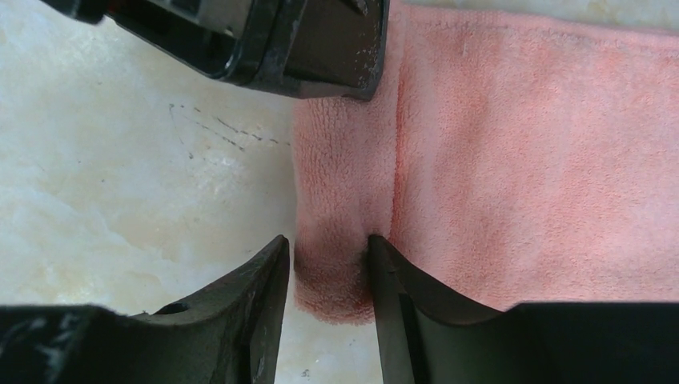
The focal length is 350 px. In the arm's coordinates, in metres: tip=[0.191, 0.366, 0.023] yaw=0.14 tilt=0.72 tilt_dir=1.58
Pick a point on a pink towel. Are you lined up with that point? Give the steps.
Pink towel: pixel (503, 162)
Spot straight below the gripper: (330, 241)
Offset right in the image ≈ 0.071 m
Offset up in the image ≈ 0.034 m
Image right, in the arm's axes = (cos(yaw), sin(yaw)) = (cos(0.14), sin(0.14)) = (0.990, 0.140)
Image up, in the arm's axes = (-sin(yaw), cos(yaw)) = (-0.140, 0.990)
Move = offset right × image right + offset up × image up = 0.071 × (0.990, 0.140) + 0.034 × (-0.140, 0.990) = (0.066, 0.044) m
New position = tip + move = (0.191, 0.366) + (0.066, 0.044) = (0.257, 0.410) m
Distance to move = √(0.066² + 0.044²) = 0.079 m
Lined up (within 0.02 m)? 0.079 ≥ 0.02, so no
